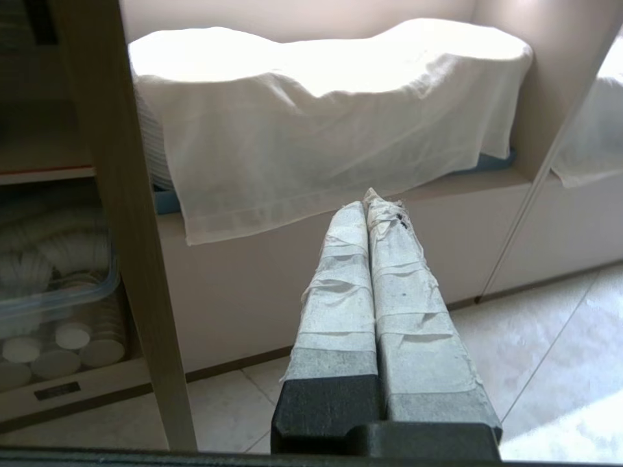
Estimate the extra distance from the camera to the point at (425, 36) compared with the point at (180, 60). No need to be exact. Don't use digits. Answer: one hundred sixty-four millimetres
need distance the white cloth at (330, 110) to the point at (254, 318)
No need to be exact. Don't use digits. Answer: four hundred forty-eight millimetres
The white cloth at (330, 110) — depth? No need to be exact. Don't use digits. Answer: six hundred eighty-seven millimetres
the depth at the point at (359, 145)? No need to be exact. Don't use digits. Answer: seven hundred forty-two millimetres
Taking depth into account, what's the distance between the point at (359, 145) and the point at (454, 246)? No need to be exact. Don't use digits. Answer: three hundred eighty-seven millimetres
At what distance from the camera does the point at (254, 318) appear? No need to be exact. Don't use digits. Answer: eight hundred seventy millimetres
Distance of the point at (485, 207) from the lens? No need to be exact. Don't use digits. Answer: nine hundred nine millimetres
